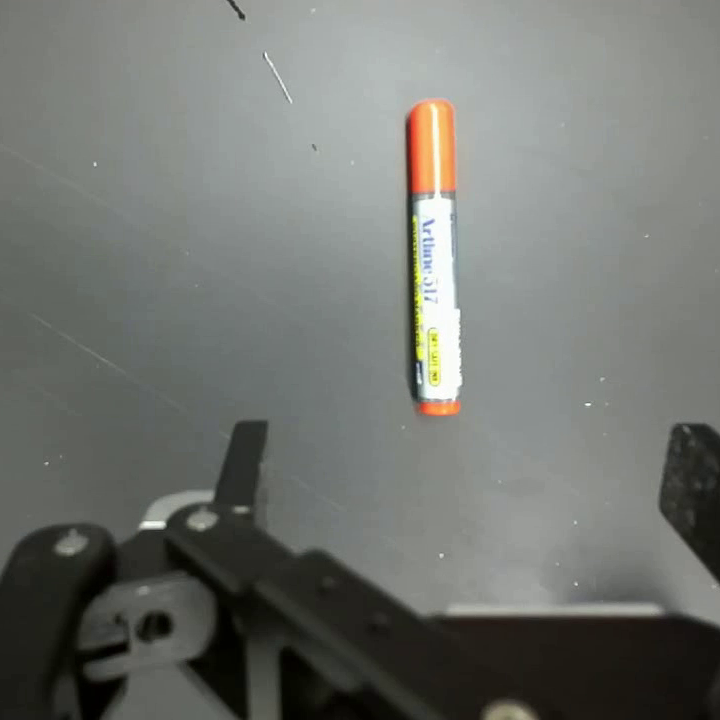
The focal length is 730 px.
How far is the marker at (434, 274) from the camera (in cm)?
30.4
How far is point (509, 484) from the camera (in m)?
0.34
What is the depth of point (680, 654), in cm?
8.9
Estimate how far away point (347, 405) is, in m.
0.33
